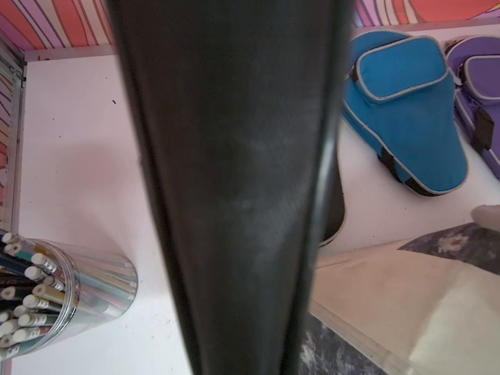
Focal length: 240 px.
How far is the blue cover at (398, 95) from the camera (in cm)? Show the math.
True size ≈ 26.9 cm
Opposite edges: (388, 31), (413, 190)
Size in the image = sqrt((413 - 388)^2 + (190 - 31)^2) = 161 px
Depth = focal length * true size / size in the image = 240 * 26.9 / 161 = 40.1 cm
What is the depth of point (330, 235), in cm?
32.3
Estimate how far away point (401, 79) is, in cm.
38.3
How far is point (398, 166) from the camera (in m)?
0.373
